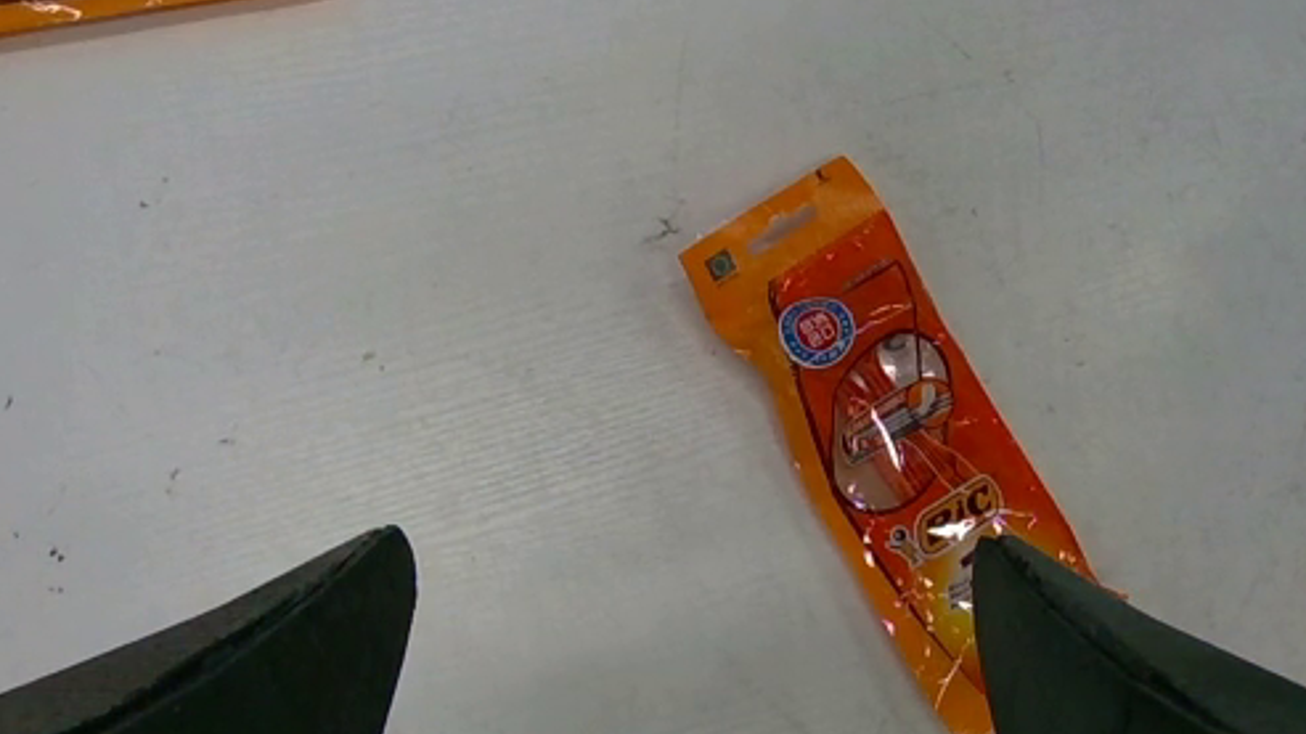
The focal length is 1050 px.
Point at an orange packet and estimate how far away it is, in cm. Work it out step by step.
Location: (909, 465)
Edge pixels: (813, 506), (989, 403)
Size in pixels = sqrt((989 - 813)^2 + (506 - 403)^2) = 204 px
Actual size: about 6.9 cm
Depth = focal length * actual size / size in pixels = 1050 * 6.9 / 204 = 35.5 cm
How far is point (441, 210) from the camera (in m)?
0.35
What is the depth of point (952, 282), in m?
0.36
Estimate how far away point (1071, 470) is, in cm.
36.2
